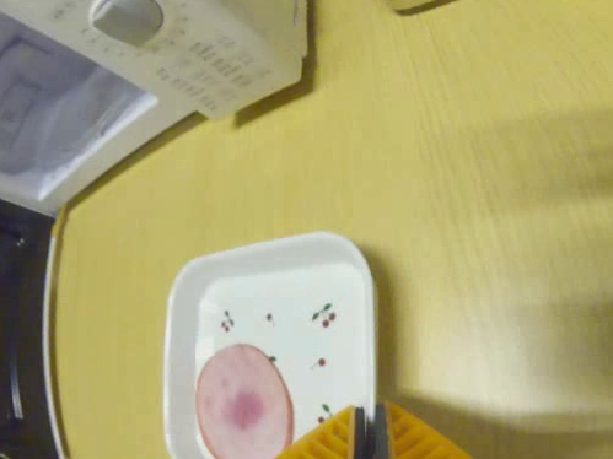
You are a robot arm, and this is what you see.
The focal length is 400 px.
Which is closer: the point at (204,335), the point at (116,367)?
the point at (204,335)
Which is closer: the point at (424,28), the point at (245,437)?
the point at (245,437)
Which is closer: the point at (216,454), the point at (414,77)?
the point at (216,454)
